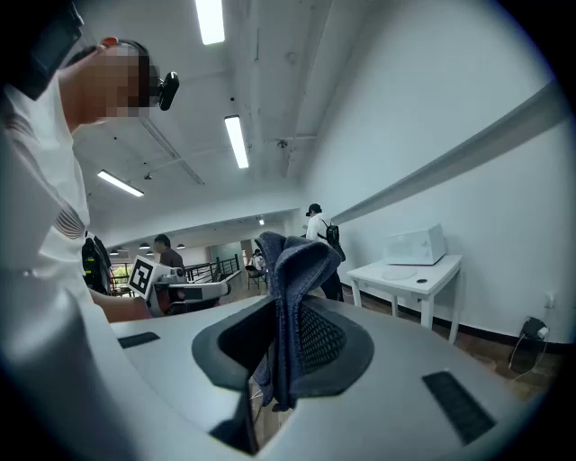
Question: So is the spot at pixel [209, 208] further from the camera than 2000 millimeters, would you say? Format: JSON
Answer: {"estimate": true}

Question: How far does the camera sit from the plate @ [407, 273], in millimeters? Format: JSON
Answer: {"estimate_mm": 726}

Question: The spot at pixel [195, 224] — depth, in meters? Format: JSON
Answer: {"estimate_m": 3.536}

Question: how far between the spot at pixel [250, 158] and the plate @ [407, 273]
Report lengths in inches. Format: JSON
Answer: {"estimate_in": 138.6}

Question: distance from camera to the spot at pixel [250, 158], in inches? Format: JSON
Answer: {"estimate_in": 119.7}

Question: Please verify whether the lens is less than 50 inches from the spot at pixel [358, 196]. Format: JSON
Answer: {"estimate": false}

